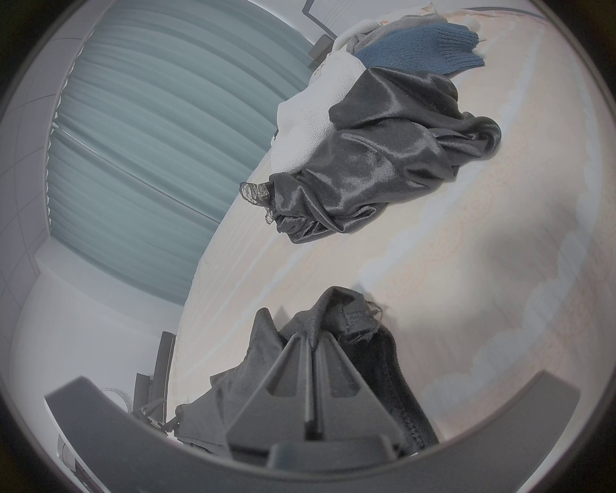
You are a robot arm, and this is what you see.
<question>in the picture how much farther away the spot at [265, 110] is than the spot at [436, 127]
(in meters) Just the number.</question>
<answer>0.970</answer>
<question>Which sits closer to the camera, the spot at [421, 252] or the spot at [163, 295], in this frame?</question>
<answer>spot at [421, 252]</answer>
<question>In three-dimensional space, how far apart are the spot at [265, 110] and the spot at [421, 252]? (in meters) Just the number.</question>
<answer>1.477</answer>
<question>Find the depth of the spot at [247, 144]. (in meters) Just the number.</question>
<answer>1.156</answer>
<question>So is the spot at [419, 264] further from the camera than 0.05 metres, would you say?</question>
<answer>Yes</answer>
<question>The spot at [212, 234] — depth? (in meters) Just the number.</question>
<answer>1.522</answer>
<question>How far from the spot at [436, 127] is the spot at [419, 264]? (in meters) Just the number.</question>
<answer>0.084</answer>
